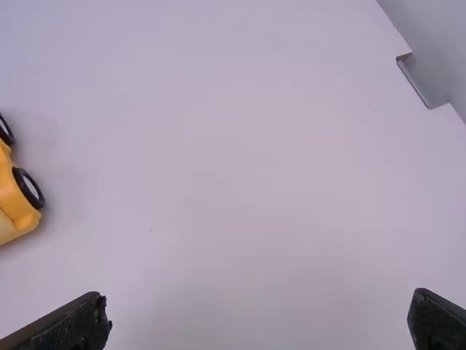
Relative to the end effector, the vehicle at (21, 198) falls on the left.
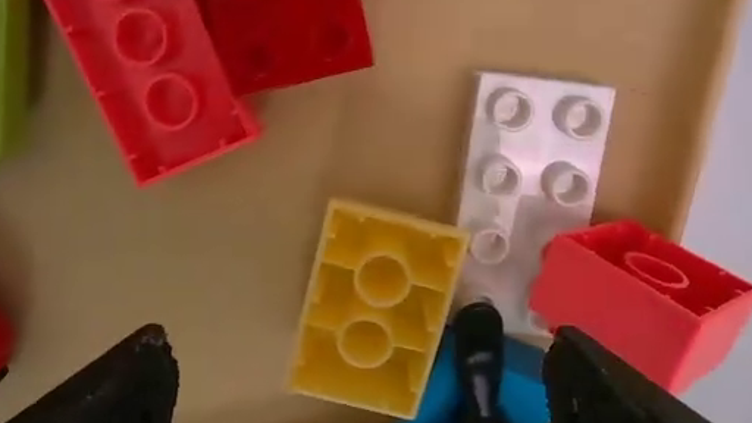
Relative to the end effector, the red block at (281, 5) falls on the left.
